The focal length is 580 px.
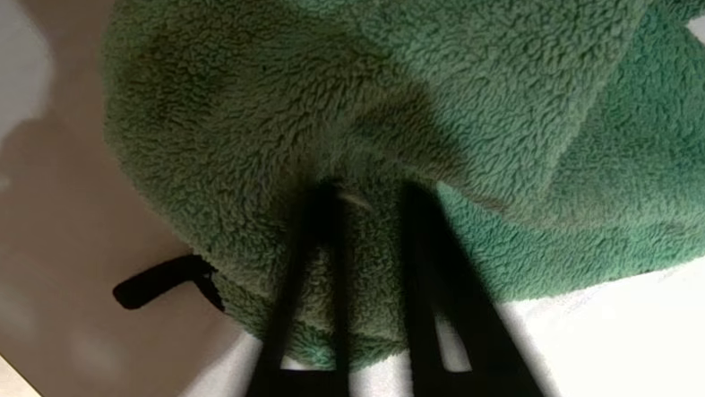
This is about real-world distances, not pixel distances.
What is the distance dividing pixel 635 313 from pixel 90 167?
0.184 m

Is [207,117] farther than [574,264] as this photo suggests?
No

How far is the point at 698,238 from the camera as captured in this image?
157 millimetres

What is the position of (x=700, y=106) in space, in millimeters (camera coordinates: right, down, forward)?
(79, -21, 138)

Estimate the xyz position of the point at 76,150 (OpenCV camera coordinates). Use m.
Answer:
(-0.082, -0.014, 0.168)

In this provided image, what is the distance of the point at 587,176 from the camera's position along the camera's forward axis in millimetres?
131

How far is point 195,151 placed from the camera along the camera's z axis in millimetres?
122

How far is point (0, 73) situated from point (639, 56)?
0.551ft

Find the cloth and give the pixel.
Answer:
(422, 67)

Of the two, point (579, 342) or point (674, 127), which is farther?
point (579, 342)

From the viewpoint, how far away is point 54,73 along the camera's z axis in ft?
0.539

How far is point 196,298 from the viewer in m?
0.180

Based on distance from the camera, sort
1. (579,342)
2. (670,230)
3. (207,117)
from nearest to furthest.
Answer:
(207,117), (670,230), (579,342)

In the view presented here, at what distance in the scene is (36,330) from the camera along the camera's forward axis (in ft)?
0.574

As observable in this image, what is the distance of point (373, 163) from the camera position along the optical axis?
0.402 ft

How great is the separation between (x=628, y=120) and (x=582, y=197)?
0.79 inches

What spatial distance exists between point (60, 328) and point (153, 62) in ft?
0.327

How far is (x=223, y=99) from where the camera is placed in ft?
0.396
